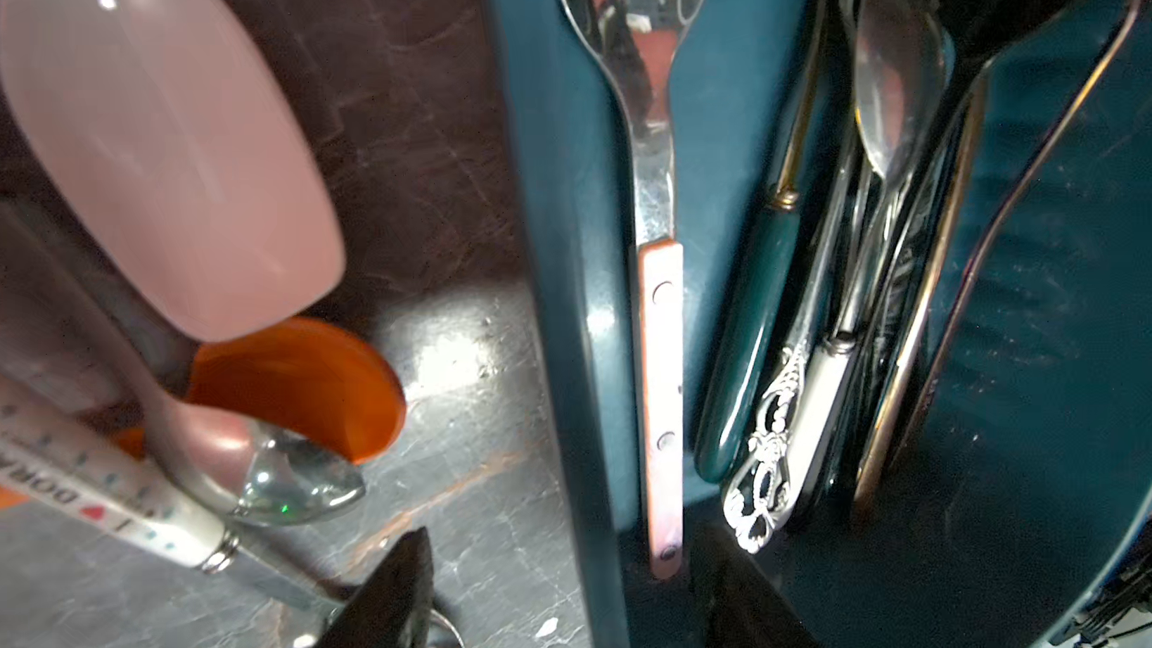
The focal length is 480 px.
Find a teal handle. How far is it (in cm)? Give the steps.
Position in the image: (764, 267)
Opposite edges: (708, 481), (778, 208)
Size in pixels = sqrt((778 - 708)**2 + (481 - 208)**2) = 282 px
Physical size ~ 8.2 cm
Depth = focal length * physical size / size in pixels = 480 * 8.2 / 282 = 14.0 cm
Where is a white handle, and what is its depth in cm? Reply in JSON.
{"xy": [661, 256], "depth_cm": 11.7}
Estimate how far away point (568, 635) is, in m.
0.177
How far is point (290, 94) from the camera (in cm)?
9.3
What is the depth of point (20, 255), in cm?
8.1
